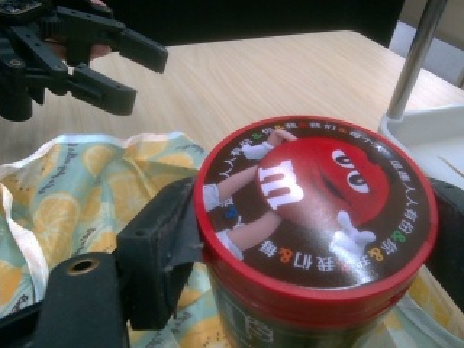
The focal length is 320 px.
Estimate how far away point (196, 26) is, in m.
0.789
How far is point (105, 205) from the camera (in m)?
0.196
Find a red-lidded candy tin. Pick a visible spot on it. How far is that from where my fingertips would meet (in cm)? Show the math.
Where the fingertips would meet: at (302, 192), depth ≈ 11.2 cm
Red-lidded candy tin: at (315, 206), depth ≈ 7.7 cm
Forward = object depth − fingertip depth = 7.7 − 11.2 = -3.5 cm
Right of the fingertips ≈ 0.0 cm
Down from the fingertips ≈ 0.2 cm
Total distance = √(forward² + right² + down²) = √((-3.5)² + 0.0² + 0.2²) = 3.5 cm
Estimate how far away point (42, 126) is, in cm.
31.9
